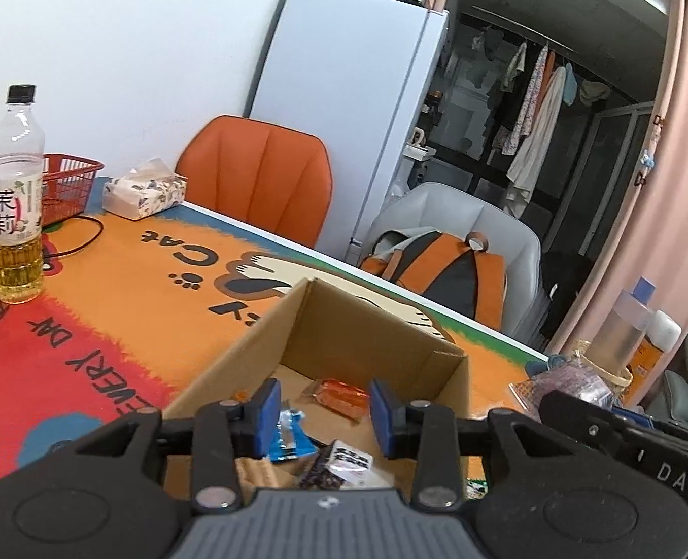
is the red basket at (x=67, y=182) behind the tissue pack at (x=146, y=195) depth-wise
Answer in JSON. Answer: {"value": false}
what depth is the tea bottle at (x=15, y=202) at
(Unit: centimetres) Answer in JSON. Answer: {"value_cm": 25.0}
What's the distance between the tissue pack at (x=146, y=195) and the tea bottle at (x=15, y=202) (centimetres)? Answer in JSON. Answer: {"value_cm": 31.2}
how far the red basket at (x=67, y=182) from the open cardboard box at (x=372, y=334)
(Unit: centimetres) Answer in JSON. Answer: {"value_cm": 49.7}
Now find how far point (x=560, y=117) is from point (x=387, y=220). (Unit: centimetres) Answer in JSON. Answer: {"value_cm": 284.1}
